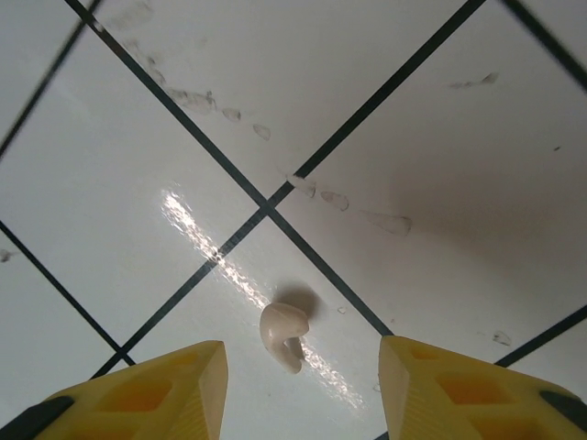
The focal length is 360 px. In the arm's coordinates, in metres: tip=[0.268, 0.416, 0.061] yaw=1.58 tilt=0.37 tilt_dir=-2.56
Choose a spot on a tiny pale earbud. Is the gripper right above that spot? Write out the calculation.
Tiny pale earbud: at (284, 321)
Spot straight below the gripper: (325, 295)
Error right in the picture ≈ -0.014 m
Error up in the picture ≈ -0.007 m
Picture right, in the arm's axes = (cos(yaw), sin(yaw)) = (cos(1.58), sin(1.58)) = (-0.009, 1.000)
Picture up, in the arm's axes = (-sin(yaw), cos(yaw)) = (-1.000, -0.009)
Move = error right * picture right + error up * picture up = -0.014 * (-0.009, 1.000) + (-0.007) * (-1.000, -0.009) = (0.007, -0.014) m
New position = tip + move = (0.268, 0.416) + (0.007, -0.014) = (0.275, 0.402) m
Length of the move = sqrt(0.007^2 + (-0.014)^2) = 0.016 m
Lined up (within 0.02 m)? 0.016 < 0.02, so yes
